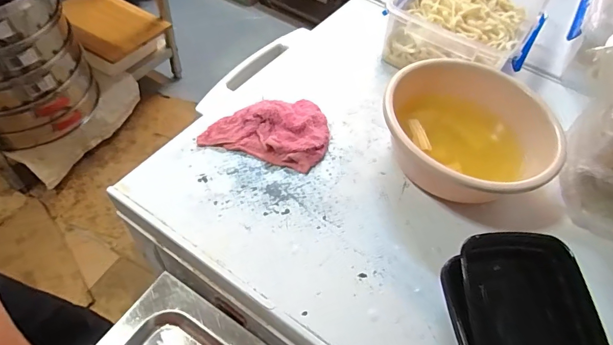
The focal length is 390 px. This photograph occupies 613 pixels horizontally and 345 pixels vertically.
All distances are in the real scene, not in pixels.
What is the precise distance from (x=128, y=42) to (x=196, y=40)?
758 mm

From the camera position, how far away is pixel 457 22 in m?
0.75

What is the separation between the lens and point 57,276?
1.36m

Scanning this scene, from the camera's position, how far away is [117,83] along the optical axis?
1.76 meters

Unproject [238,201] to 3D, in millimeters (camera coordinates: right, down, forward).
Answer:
(-94, 40, 537)

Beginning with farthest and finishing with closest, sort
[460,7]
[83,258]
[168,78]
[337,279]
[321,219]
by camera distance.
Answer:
[168,78] > [83,258] > [460,7] > [321,219] > [337,279]

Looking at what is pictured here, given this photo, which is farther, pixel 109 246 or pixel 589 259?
pixel 109 246

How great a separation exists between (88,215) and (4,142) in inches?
15.06

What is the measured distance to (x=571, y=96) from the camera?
2.545 ft

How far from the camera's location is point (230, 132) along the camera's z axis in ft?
1.98

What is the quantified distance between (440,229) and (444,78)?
273 mm

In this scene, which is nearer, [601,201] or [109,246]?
[601,201]

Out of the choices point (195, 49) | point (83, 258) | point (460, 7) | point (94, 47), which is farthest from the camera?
point (195, 49)

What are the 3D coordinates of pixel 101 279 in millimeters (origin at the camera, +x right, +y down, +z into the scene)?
(-721, 376, 1372)

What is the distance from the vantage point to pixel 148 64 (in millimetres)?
1840

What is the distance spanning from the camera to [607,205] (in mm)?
545

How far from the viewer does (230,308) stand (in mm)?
558

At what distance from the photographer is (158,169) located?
561 mm

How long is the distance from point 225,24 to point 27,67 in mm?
1420

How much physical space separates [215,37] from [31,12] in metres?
1.29

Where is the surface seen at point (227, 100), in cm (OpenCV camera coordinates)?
(-13.7, -12.4, 67.1)

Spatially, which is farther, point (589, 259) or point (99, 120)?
point (99, 120)

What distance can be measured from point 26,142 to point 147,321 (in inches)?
49.60
